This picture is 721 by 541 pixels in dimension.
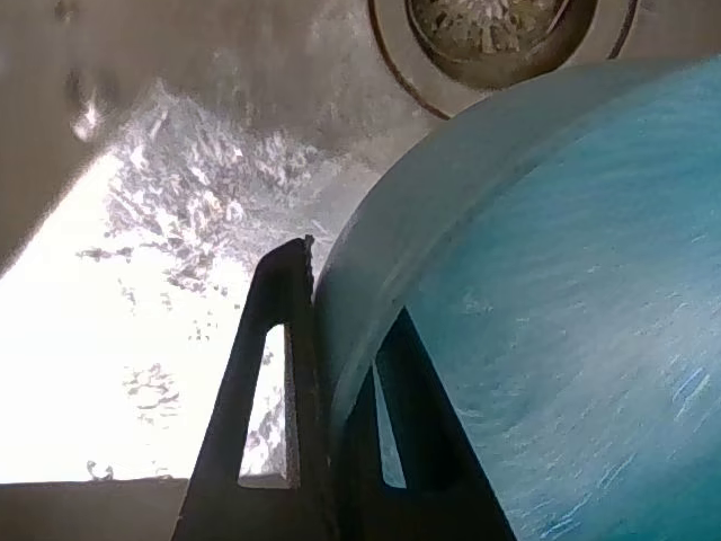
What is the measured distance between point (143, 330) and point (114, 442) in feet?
0.179

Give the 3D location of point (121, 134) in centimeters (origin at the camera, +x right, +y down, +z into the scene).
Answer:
(-10.0, -5.7, 29.6)

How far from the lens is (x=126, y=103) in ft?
0.965

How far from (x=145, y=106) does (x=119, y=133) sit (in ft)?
0.051

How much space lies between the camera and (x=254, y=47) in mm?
305

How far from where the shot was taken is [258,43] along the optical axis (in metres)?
0.305

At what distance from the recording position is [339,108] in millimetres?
319

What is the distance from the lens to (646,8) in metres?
0.345

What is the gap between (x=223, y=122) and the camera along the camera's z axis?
30.6 centimetres

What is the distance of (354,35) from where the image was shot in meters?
0.315

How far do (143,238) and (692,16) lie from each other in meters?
0.259

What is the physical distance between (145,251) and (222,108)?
69 mm

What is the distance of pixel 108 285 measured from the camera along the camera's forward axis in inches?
11.99

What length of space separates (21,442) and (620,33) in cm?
32.0

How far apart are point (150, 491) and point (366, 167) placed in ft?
0.585

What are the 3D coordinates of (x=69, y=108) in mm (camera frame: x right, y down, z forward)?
(-120, -67, 288)

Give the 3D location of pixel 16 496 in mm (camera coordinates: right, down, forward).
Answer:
(-156, 103, 309)

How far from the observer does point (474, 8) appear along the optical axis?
328 millimetres
